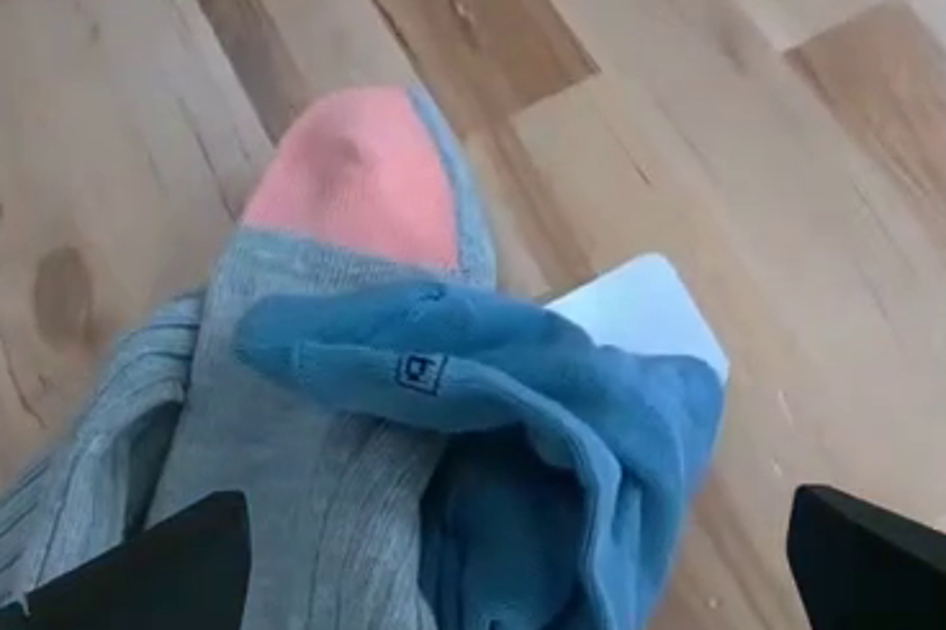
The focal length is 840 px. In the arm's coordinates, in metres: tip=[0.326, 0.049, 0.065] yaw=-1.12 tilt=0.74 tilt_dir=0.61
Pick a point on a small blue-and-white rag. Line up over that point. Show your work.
Small blue-and-white rag: at (520, 487)
Spot straight below the gripper: (551, 568)
Offset right in the picture ≈ -0.005 m
Offset up in the picture ≈ 0.015 m
Picture right, in the arm's axes = (cos(yaw), sin(yaw)) = (cos(-1.12), sin(-1.12)) = (0.436, -0.900)
Picture up, in the arm's axes = (-sin(yaw), cos(yaw)) = (0.900, 0.436)
Move = offset right · picture right + offset up · picture up = -0.005 · (0.436, -0.900) + 0.015 · (0.900, 0.436) = (0.011, 0.011) m
Target = tip + move = (0.326, 0.049) + (0.011, 0.011) = (0.337, 0.060) m
Length of the move = √(0.011² + 0.011²) = 0.016 m
Already lined up (within 0.02 m)? 0.016 < 0.02, so yes
